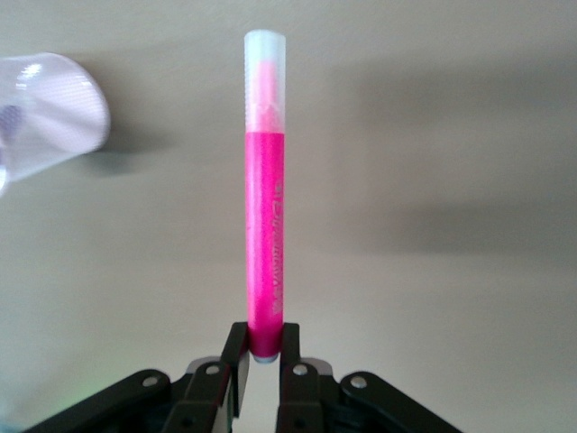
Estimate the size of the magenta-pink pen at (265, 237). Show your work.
Physical size ≈ 12.5 cm
Edge pixels: (265, 31), (265, 362)
Apparent size = 362 - 31 = 331 px
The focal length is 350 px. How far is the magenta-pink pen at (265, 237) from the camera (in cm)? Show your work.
Depth = focal length × physical size / apparent size = 350 × 12.5 / 331 = 13.2 cm
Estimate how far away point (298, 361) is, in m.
0.124
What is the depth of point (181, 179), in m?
0.299
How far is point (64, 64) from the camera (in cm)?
26.3
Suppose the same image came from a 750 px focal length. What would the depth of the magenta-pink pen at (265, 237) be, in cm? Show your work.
Depth = focal length × physical size / apparent size = 750 × 12.5 / 331 = 28.3 cm
